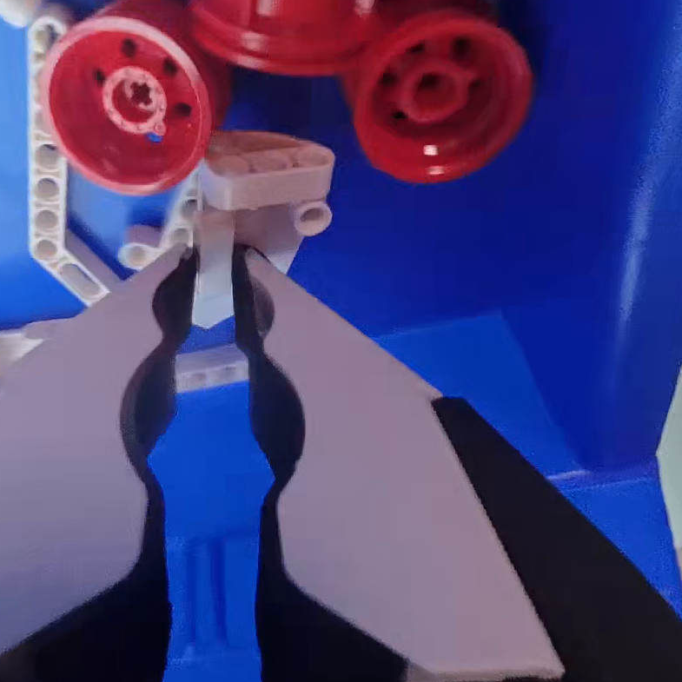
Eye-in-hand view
Question: How much is the distance from point x=588, y=507 to point x=139, y=614?
a: 8.0 centimeters
b: 11.8 centimeters
Answer: b

Question: Is point x=439, y=4 at a shallower depth than point x=139, y=614?
a: Yes
b: No
Answer: b

Question: Say which is more distant from the camera: point x=588, y=507 or point x=555, y=54.
a: point x=555, y=54
b: point x=588, y=507
Answer: b

Question: How far into the scene is point x=613, y=191, counting from the camera?
a: 12.1 centimeters
b: 6.3 centimeters
Answer: a

Question: Any idea how far point x=439, y=4 is from point x=555, y=54?
Answer: 2.1 centimeters

